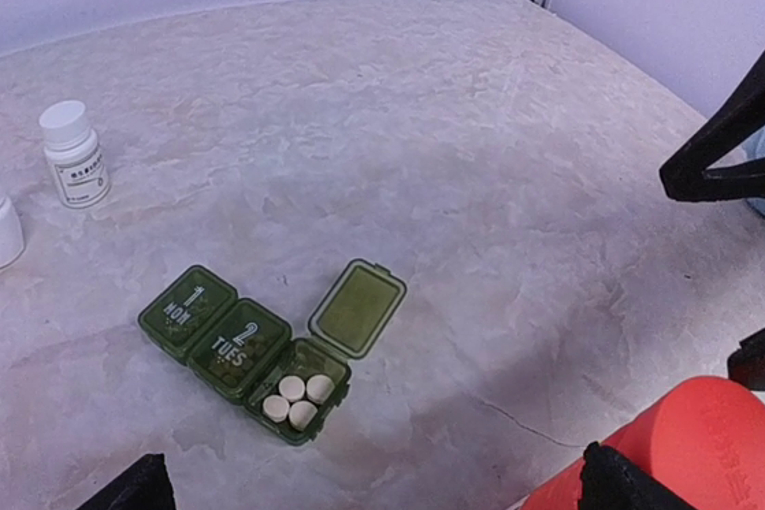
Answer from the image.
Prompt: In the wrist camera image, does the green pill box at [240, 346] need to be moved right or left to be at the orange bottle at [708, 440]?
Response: right

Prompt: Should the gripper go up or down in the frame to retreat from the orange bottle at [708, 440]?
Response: down

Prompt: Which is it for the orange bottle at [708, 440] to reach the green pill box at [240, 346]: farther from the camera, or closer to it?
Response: farther

